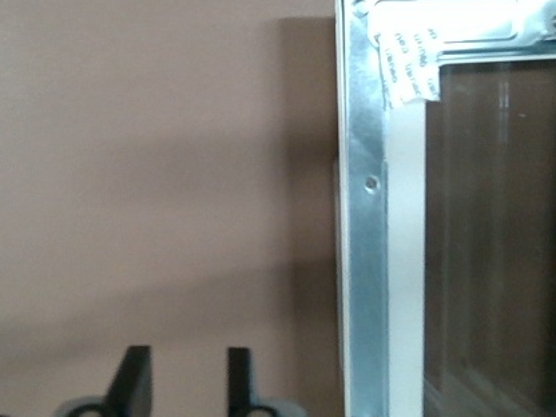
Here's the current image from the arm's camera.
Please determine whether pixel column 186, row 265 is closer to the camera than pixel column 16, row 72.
No.
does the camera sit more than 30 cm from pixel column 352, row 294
No.
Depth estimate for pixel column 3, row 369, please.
Looks like 24.2 cm.
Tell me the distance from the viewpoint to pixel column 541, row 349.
It's about 33.9 cm away.
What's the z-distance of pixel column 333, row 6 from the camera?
I'd say 26.2 cm.
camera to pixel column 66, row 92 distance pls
It's roughly 23.0 cm from the lens.
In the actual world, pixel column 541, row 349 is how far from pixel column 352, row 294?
I get 17.7 cm.
